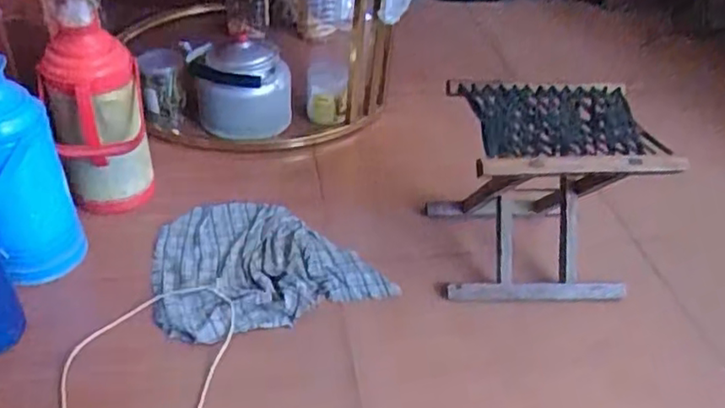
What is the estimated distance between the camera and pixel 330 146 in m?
1.413

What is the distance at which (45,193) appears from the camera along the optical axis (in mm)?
1031

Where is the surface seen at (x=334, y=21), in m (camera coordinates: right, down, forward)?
(-0.082, -0.534, 1.879)

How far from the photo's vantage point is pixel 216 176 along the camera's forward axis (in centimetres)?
130.0

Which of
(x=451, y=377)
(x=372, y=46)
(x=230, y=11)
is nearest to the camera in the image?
(x=451, y=377)

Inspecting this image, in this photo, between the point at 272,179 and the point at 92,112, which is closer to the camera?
the point at 92,112

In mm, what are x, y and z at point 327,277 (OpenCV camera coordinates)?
(-61, 128, 1118)

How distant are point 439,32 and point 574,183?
0.529 meters

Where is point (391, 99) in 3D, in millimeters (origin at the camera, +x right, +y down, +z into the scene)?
(73, -268, 1648)

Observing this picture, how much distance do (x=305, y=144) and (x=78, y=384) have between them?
68.2cm

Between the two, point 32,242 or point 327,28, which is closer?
point 32,242

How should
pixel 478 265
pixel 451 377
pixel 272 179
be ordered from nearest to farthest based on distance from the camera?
pixel 451 377 → pixel 478 265 → pixel 272 179

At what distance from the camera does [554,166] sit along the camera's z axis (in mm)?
939

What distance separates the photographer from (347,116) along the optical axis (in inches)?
59.49

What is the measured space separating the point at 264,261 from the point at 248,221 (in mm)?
119

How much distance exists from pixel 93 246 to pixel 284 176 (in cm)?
39.5

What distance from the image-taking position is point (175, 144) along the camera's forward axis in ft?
4.368

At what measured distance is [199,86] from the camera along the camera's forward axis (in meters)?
1.301

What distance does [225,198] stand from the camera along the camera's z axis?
4.197 ft

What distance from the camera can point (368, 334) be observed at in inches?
40.60

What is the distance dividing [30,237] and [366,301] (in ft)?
1.819

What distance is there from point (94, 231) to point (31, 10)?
1.325 feet

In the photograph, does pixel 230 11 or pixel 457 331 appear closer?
pixel 457 331
